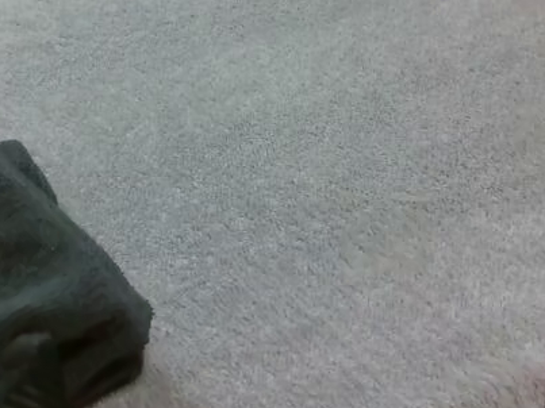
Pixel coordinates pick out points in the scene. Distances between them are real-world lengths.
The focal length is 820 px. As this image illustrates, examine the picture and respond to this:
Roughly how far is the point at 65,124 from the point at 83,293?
6.48 inches

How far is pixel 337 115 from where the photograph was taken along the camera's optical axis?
448mm

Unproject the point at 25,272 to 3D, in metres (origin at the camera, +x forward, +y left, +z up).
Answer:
(0.311, 0.093, -0.026)

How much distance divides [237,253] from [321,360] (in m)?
0.069

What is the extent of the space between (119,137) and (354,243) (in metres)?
0.144

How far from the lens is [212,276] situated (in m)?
0.379

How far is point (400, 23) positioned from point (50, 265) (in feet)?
0.921

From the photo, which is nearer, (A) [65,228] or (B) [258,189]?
(A) [65,228]

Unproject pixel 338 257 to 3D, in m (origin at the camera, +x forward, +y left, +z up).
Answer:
(0.383, -0.031, -0.025)

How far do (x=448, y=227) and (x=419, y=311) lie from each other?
0.168 ft

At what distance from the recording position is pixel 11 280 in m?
0.310

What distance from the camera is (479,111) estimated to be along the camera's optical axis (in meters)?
0.445

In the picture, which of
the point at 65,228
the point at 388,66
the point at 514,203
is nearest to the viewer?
the point at 65,228

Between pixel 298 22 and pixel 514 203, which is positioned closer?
pixel 514 203

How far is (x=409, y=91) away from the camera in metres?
0.459

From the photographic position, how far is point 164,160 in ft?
1.410

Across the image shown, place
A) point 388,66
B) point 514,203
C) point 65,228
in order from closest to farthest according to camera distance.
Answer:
point 65,228 < point 514,203 < point 388,66

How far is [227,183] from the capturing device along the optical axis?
41.8cm

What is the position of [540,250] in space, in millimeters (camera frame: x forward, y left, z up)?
(382, -123, -21)

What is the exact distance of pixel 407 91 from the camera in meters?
0.459

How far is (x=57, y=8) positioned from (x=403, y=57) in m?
0.220

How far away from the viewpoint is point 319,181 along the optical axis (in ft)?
1.365

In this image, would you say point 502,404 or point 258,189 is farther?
point 258,189
